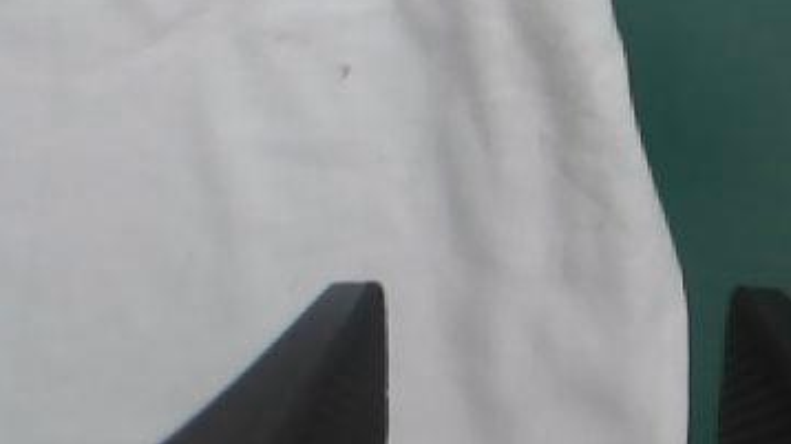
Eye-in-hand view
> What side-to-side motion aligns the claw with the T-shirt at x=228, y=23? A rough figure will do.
Probably 0.07 meters to the left.
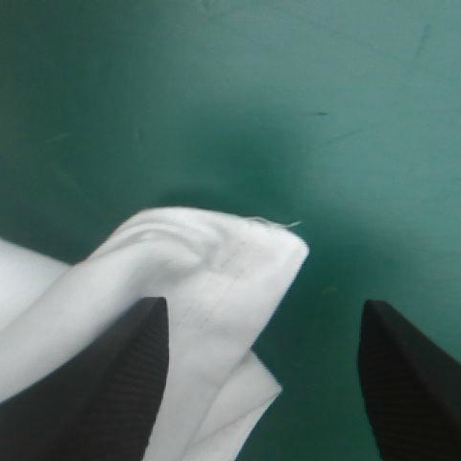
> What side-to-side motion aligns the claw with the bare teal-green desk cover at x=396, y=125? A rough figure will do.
Probably 0.04 meters to the right.
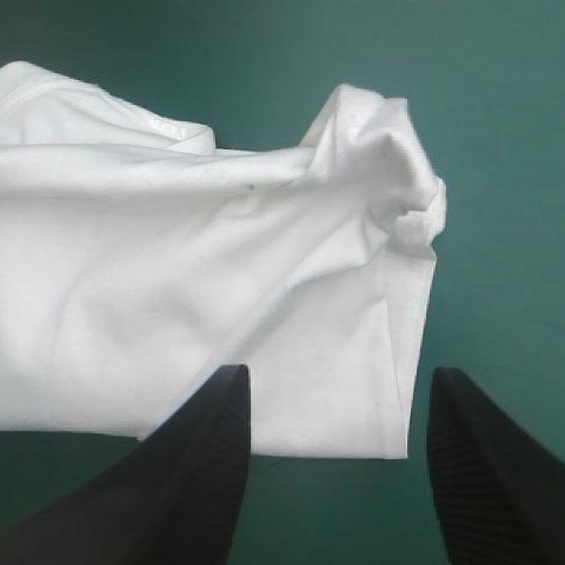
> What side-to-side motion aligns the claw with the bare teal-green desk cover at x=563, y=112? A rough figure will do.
Probably 0.10 meters to the right.
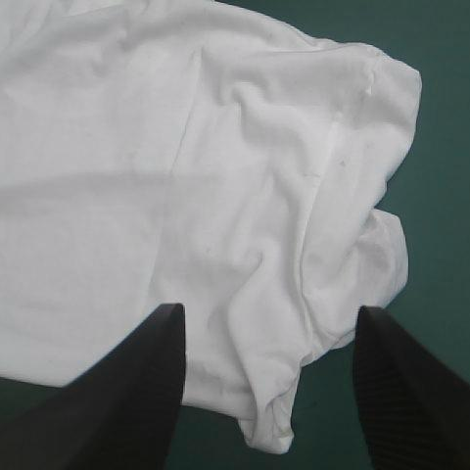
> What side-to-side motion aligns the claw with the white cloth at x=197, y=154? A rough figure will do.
Probably 0.05 meters to the left.
